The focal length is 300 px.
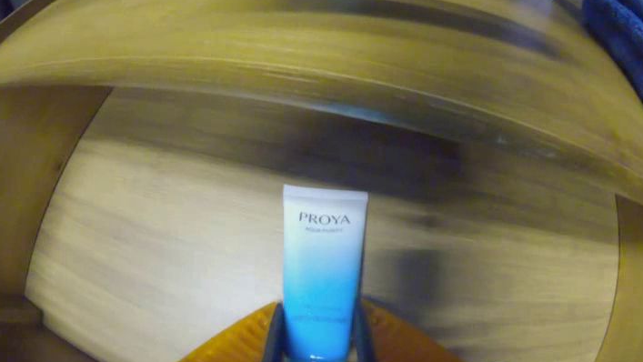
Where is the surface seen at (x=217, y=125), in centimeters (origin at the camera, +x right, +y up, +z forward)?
(-7.3, 4.5, 19.8)

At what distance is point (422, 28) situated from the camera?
0.09m

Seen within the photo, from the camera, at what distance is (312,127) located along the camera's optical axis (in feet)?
0.65

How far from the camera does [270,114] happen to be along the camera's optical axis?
204 millimetres

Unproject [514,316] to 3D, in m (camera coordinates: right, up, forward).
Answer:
(0.134, -0.105, 0.153)

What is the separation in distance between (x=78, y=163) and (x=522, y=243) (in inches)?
13.87

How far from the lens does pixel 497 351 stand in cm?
14.0

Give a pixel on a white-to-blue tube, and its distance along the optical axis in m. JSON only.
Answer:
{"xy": [322, 276], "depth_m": 0.114}

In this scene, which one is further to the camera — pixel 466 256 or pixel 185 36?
pixel 466 256

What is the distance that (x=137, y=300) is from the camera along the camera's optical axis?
146mm

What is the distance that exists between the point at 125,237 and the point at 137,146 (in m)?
0.08

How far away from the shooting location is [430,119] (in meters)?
0.08

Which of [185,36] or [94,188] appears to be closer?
[185,36]

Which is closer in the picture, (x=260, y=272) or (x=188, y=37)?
(x=188, y=37)

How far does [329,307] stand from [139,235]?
0.13 m

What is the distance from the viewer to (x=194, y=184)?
17.9 centimetres

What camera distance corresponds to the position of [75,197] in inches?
6.86

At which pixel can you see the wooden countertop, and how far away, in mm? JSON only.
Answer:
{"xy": [295, 30], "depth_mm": 87}

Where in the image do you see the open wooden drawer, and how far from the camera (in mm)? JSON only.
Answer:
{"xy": [167, 239], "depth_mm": 163}

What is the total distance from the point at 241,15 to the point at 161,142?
0.14m
